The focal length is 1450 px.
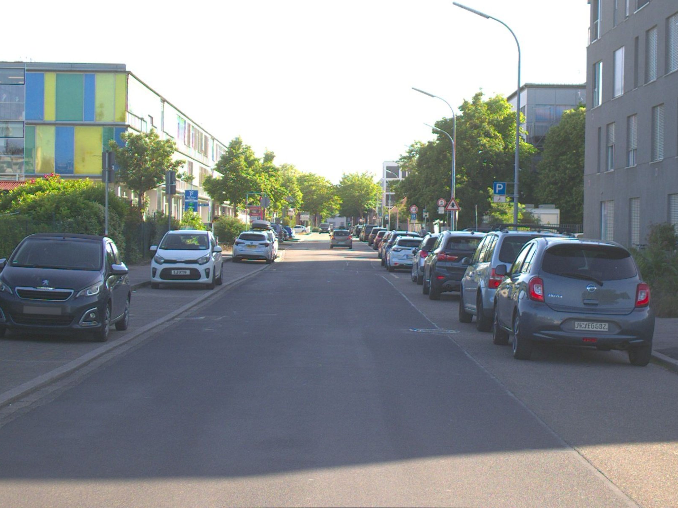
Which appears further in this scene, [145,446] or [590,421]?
[590,421]

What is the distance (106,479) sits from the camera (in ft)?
29.1

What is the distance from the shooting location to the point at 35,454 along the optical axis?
995 centimetres

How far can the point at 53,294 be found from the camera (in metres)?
19.5

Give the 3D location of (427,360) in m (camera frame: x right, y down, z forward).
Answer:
(1.05, 1.25, 17.12)

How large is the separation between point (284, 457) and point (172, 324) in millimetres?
14450

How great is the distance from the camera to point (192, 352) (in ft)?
60.2

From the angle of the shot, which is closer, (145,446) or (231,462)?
(231,462)

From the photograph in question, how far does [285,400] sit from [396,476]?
401 cm

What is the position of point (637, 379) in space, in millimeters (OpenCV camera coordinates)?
(3323, 1386, 16176)

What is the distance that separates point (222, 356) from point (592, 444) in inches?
298

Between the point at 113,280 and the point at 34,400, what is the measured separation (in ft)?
22.0

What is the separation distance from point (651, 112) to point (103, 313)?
51286 mm

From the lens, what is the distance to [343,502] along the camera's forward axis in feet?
27.0

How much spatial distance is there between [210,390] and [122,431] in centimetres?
276

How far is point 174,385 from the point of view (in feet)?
46.9

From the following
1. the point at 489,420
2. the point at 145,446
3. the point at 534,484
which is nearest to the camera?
the point at 534,484

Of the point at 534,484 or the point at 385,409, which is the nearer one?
the point at 534,484

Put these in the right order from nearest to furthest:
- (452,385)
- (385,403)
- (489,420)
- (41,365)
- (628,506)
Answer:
(628,506) → (489,420) → (385,403) → (452,385) → (41,365)

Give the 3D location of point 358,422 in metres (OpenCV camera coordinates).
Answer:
(0.16, 1.33, 11.50)

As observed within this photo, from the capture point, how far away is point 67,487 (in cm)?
873

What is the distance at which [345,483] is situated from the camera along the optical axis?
8.87 meters

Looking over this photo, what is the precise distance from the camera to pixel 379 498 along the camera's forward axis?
837 cm
